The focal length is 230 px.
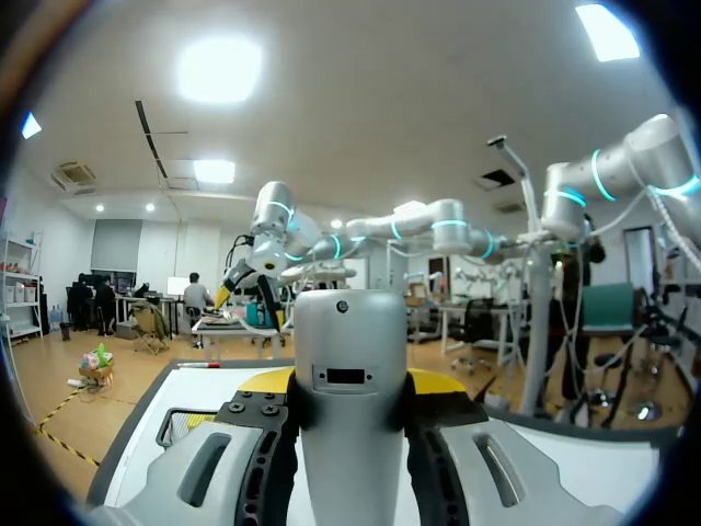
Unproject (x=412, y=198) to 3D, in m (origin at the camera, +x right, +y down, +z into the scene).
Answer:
(0.995, -1.285, 3.901)

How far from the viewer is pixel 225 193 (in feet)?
11.02

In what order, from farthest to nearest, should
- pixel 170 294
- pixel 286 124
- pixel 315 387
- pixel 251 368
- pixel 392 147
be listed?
pixel 170 294
pixel 392 147
pixel 286 124
pixel 251 368
pixel 315 387

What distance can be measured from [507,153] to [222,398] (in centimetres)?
122.3

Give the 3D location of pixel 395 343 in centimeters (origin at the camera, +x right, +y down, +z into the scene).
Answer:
(1.6, 2.9, 8.8)

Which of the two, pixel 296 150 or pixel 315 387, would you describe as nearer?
pixel 315 387

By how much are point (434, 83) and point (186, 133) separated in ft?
8.31

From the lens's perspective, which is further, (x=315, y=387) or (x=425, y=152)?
(x=425, y=152)

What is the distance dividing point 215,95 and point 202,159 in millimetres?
1333

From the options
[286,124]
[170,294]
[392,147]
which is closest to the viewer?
[286,124]

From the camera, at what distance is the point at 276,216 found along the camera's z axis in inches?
20.38

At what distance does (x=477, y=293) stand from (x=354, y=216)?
2919mm

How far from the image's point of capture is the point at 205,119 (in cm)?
159.7

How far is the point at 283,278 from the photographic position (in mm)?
1626

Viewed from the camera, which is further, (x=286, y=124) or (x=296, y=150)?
(x=296, y=150)

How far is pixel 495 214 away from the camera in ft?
14.07

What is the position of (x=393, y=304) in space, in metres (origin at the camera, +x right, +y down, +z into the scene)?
(0.015, 0.013, 0.091)

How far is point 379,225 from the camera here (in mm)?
874

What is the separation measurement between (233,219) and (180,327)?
258.6 cm

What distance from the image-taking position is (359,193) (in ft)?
12.40

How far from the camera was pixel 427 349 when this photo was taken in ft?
12.01

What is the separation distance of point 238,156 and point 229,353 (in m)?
2.72

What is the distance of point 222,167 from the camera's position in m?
2.56
